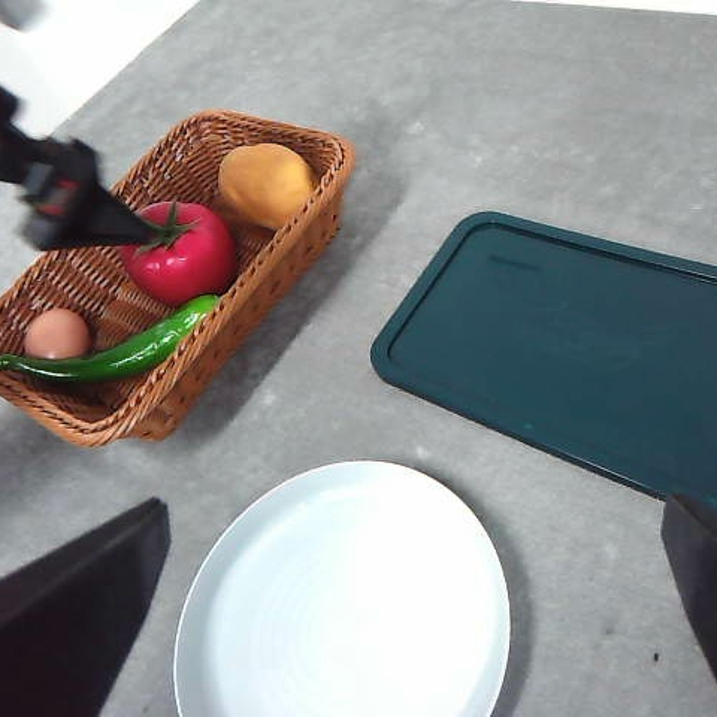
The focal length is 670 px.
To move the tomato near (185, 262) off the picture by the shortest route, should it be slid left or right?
Left.
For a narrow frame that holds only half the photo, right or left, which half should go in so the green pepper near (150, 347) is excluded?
Right.
